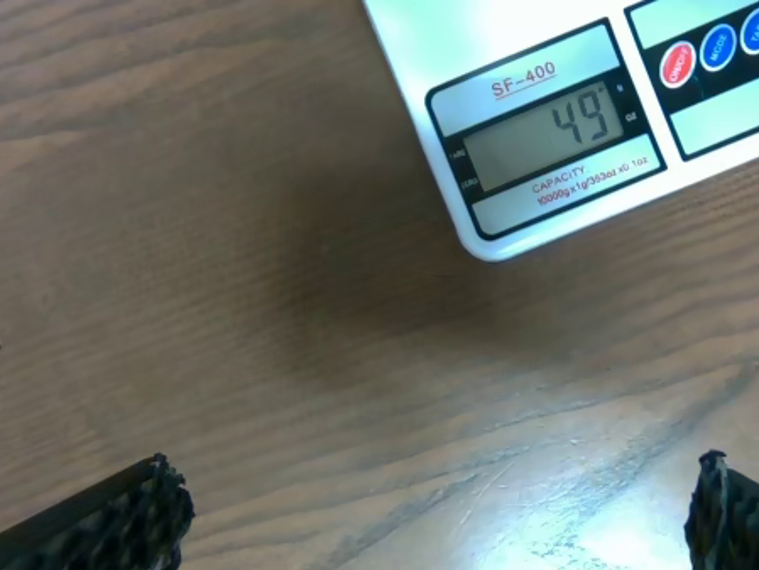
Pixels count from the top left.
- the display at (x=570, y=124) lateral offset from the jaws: Right by 4.5 centimeters.
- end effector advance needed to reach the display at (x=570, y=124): 12.2 centimeters.
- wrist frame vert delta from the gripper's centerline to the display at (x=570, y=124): Up by 4.6 centimeters.
